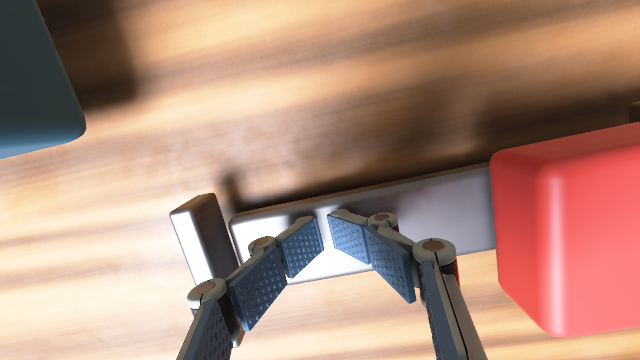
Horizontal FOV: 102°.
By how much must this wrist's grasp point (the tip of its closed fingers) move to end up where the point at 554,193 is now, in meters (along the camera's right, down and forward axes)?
(0.093, -0.030, -0.060)

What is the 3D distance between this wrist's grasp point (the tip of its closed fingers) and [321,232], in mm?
10

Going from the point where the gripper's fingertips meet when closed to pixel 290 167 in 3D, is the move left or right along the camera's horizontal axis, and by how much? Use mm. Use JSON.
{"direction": "left", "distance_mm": 25}

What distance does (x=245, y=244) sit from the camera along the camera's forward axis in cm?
18.1

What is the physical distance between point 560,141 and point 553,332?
0.301 feet

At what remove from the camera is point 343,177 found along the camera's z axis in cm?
19.4

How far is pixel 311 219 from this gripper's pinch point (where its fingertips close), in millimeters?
13

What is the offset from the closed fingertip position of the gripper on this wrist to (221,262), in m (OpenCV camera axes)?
(-0.067, 0.018, 0.002)

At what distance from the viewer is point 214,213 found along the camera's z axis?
0.173 meters

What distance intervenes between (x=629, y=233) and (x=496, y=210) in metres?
0.048

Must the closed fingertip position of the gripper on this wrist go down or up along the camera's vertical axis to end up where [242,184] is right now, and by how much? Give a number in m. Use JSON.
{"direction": "up", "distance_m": 0.032}

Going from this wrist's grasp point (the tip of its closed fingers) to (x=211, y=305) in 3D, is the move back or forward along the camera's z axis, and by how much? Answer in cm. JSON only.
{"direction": "back", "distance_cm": 6.6}

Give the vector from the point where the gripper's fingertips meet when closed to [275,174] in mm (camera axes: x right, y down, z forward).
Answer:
(-36, -40, 29)

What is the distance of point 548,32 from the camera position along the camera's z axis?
16.6 cm

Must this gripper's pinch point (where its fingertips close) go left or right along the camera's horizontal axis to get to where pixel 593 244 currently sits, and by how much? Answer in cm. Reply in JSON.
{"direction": "right", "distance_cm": 11.2}

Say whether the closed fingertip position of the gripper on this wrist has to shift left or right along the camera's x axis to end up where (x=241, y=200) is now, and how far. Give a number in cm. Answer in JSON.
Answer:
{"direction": "left", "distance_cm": 6.4}

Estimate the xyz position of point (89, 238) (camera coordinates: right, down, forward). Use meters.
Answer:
(-0.190, 0.048, 0.215)

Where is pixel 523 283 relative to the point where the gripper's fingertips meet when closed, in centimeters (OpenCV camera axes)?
(10.1, 1.8, -3.3)

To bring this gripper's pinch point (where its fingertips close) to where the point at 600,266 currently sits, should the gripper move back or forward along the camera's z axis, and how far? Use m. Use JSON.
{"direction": "back", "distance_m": 0.055}

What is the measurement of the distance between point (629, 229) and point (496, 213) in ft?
0.157
